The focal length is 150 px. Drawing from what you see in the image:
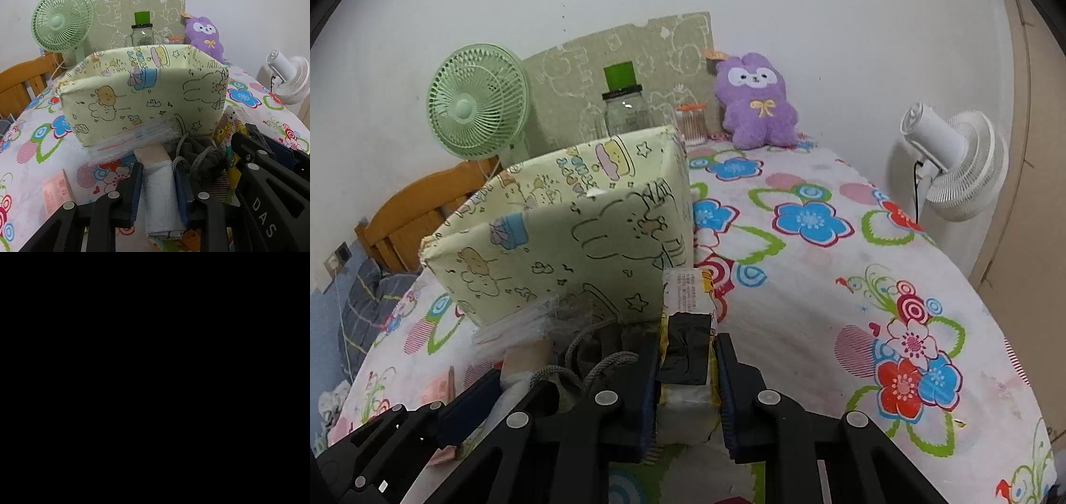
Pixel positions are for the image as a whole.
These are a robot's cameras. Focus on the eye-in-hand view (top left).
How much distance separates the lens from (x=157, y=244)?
87mm

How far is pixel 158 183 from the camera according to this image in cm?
10.3

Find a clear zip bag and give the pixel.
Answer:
(136, 139)

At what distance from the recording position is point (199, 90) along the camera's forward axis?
0.153 meters

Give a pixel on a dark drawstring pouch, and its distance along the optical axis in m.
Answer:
(200, 153), 0.136 m

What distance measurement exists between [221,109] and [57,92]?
192mm

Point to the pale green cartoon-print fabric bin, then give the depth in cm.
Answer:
[146, 94], 15.0 cm

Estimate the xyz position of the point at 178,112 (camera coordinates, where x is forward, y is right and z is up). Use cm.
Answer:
(16.9, 2.7, 1.5)

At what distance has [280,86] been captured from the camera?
0.528 metres

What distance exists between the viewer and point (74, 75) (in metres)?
0.173

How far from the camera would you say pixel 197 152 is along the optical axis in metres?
0.139

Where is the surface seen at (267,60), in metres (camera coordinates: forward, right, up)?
(0.519, 0.543, 0.319)

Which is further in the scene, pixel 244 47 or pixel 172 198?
pixel 244 47

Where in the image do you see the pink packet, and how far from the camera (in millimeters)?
[57,189], 135 millimeters

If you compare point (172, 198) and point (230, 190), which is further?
point (230, 190)

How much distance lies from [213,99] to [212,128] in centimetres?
4.5

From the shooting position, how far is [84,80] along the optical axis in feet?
0.433

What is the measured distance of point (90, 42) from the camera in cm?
52.7

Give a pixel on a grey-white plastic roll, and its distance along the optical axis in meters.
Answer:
(161, 191), 0.097 meters

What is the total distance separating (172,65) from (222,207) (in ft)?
0.859

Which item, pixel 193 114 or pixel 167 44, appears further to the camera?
pixel 167 44

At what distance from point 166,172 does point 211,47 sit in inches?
19.55
